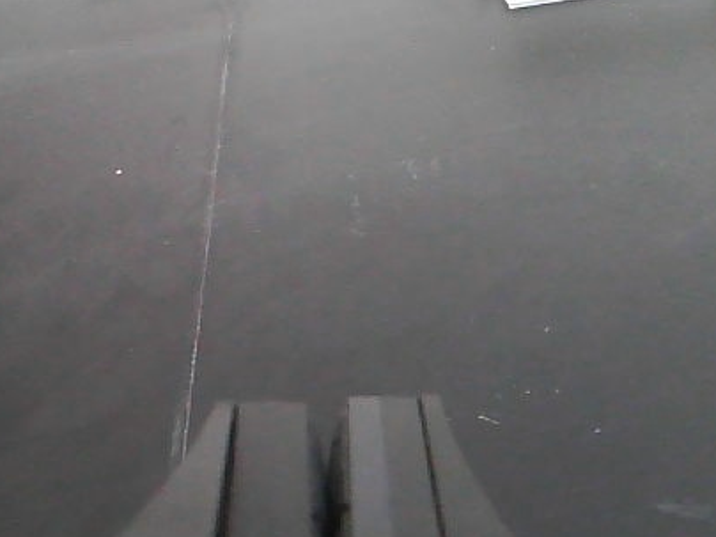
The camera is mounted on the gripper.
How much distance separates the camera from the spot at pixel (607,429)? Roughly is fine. About 28 centimetres from the camera.
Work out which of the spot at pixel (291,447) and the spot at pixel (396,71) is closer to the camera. Going with the spot at pixel (291,447).
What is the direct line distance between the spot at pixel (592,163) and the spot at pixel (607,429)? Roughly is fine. Just about 16 centimetres.
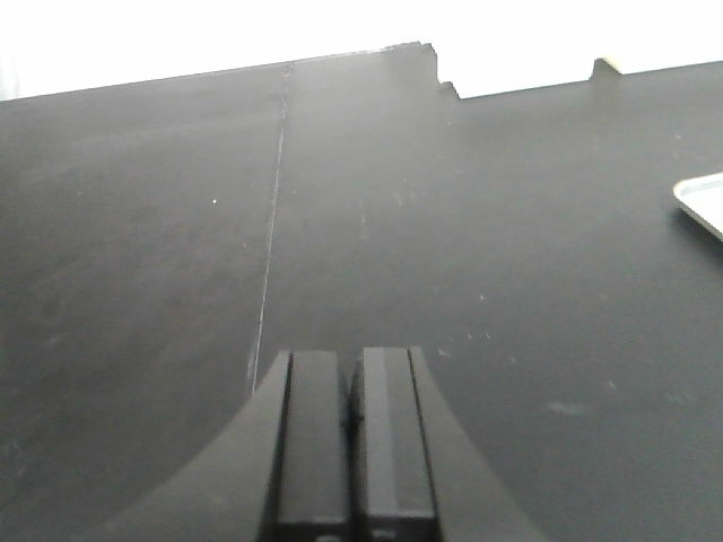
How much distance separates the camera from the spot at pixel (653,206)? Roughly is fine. About 37 centimetres from the camera.
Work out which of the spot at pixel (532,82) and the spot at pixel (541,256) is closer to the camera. Going with the spot at pixel (541,256).
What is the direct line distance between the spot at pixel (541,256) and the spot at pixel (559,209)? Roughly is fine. Just about 6 centimetres.
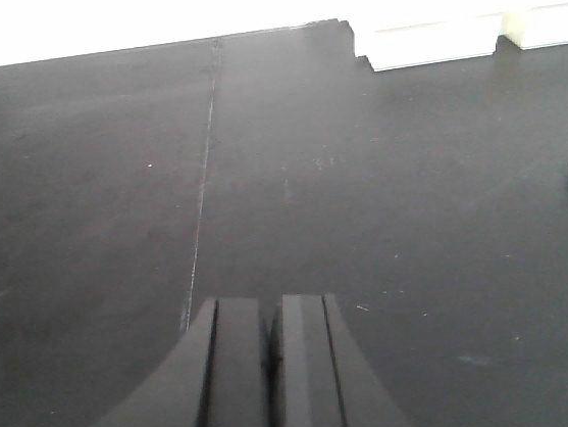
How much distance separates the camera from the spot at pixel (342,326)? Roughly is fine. About 10 centimetres from the camera.
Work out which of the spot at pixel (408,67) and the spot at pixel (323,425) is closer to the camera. Going with the spot at pixel (323,425).
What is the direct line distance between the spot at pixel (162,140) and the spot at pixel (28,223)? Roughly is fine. Just about 15 centimetres.
